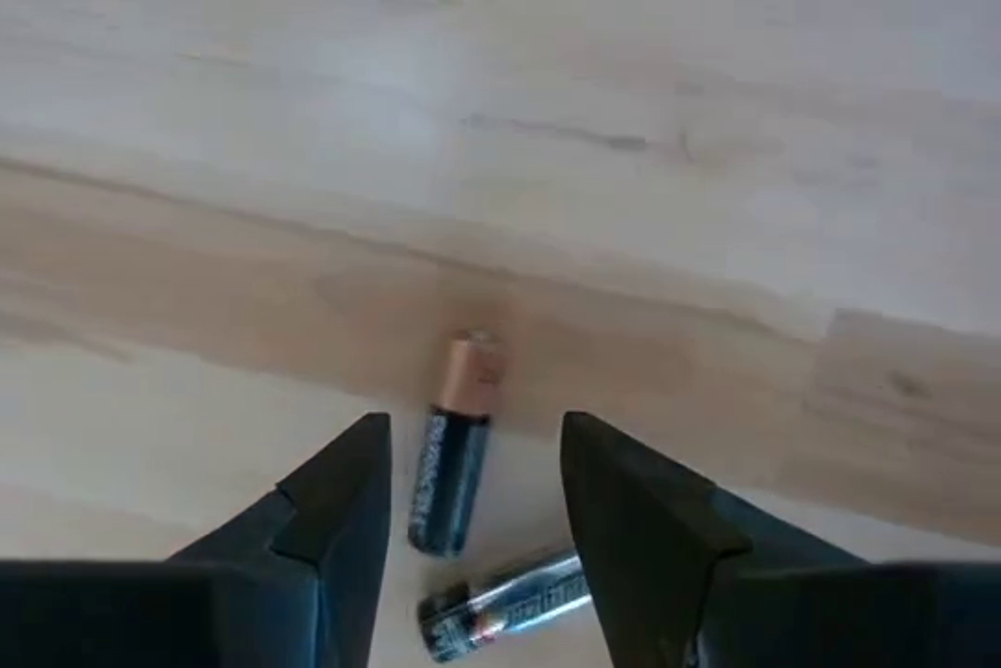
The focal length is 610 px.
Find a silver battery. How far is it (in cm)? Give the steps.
Position in the image: (503, 605)
Endpoints: (491, 576), (515, 632)
Apparent span = √((515 − 491)² + (632 − 576)²) = 61 px
True span ≈ 1.3 cm
Distance = focal length × true span ÷ apparent span = 610 × 1.3 ÷ 61 = 13.0 cm
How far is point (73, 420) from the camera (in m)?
0.15
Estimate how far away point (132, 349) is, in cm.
14.2
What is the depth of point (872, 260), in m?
0.12
